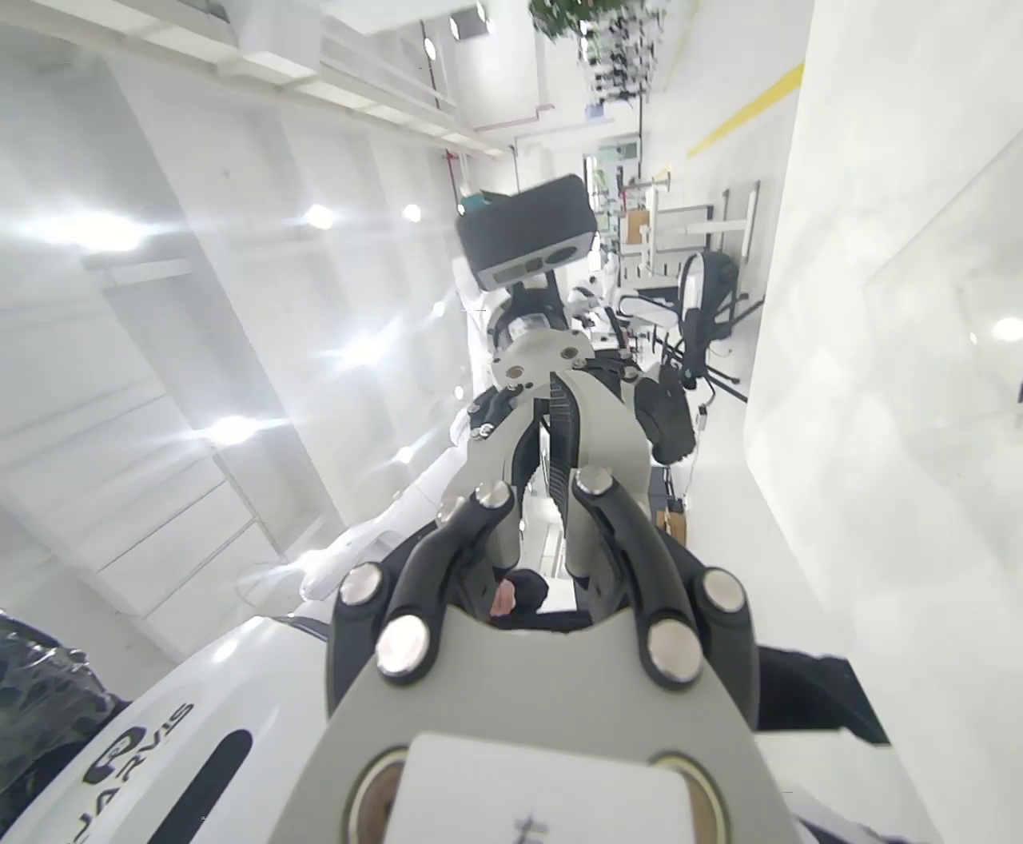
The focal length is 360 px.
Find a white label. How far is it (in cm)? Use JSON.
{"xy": [463, 790], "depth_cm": 4.5}
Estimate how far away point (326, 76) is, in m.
4.15
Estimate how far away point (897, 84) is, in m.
0.23
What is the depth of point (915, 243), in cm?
21.6
